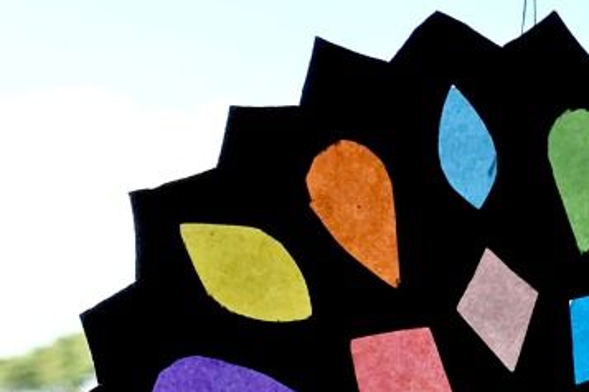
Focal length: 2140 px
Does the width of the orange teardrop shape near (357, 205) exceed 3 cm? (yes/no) no
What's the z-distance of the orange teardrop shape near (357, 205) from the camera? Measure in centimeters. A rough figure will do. 48 cm
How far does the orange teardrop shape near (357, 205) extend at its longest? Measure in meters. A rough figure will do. 0.03 m
